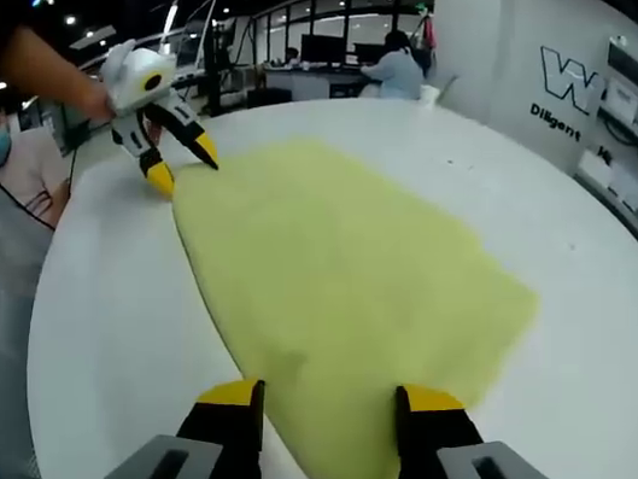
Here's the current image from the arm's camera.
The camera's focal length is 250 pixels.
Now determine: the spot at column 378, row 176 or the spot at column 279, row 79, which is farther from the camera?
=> the spot at column 279, row 79
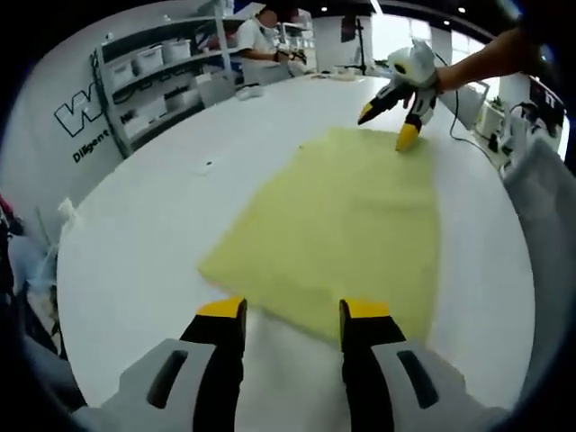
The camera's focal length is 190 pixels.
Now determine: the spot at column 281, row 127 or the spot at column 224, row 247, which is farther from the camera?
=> the spot at column 281, row 127
